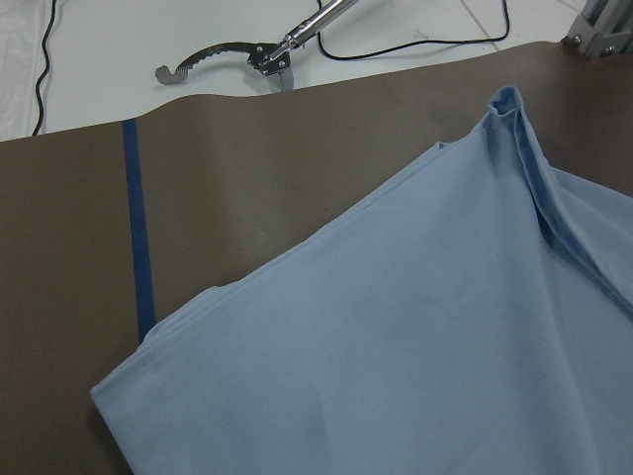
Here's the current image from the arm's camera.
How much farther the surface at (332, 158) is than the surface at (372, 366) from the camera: 74mm.
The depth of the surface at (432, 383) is 246mm.
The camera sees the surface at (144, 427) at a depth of 232mm.
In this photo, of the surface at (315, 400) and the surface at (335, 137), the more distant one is the surface at (335, 137).
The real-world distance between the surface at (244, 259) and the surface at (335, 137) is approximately 117mm.
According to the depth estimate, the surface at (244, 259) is 282mm from the camera.
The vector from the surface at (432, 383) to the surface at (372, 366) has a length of 33mm.
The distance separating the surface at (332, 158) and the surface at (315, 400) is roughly 165mm.
